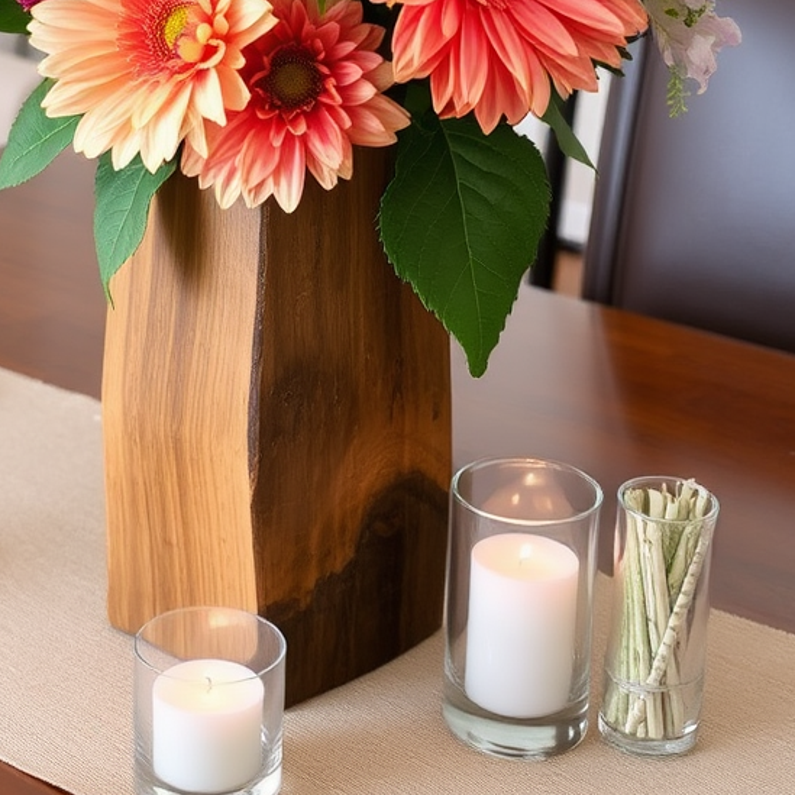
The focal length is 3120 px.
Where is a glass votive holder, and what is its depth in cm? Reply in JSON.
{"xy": [520, 606], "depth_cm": 140.8}
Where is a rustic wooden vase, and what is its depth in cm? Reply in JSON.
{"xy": [278, 426], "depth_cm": 142.6}
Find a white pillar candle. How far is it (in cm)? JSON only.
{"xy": [520, 624], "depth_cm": 141.3}
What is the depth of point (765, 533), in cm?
165.9
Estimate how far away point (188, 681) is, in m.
1.365
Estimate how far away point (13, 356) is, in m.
1.900
